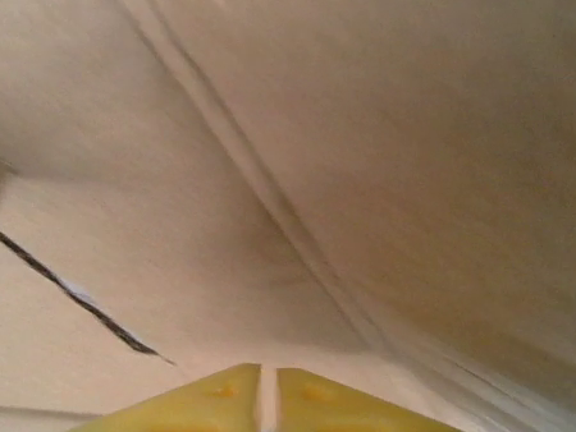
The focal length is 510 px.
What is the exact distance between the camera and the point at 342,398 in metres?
0.08

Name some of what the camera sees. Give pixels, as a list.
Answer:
- cardboard [394, 77]

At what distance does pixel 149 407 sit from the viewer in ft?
0.24

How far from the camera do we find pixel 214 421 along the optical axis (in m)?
0.07

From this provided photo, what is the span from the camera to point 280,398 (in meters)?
0.08

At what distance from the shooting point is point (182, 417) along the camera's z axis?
7.2 cm

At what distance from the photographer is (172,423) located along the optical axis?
0.233 feet

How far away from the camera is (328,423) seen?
0.07 m
